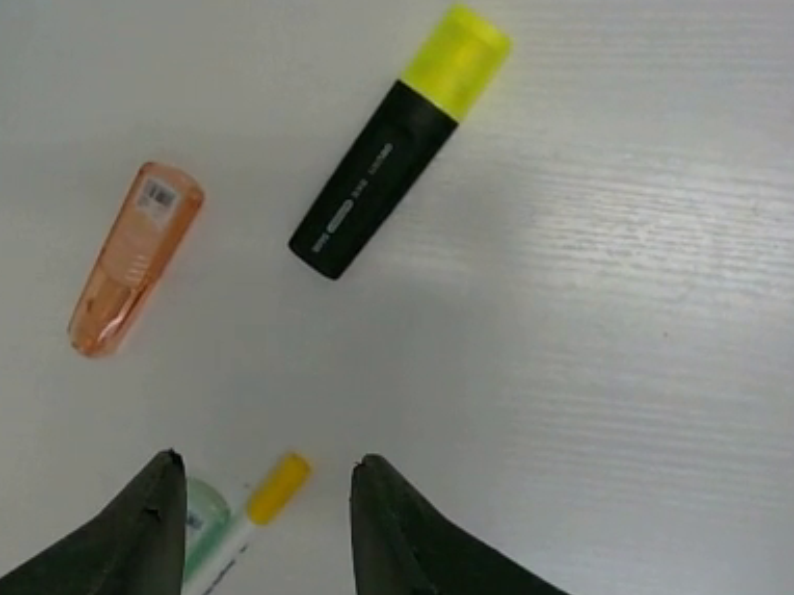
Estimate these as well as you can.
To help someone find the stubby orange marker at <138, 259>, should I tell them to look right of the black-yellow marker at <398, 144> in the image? no
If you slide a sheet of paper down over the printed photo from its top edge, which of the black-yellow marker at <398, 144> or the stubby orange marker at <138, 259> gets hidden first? the black-yellow marker
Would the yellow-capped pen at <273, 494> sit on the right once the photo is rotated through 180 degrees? yes
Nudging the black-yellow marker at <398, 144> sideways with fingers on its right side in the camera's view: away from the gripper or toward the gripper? toward the gripper
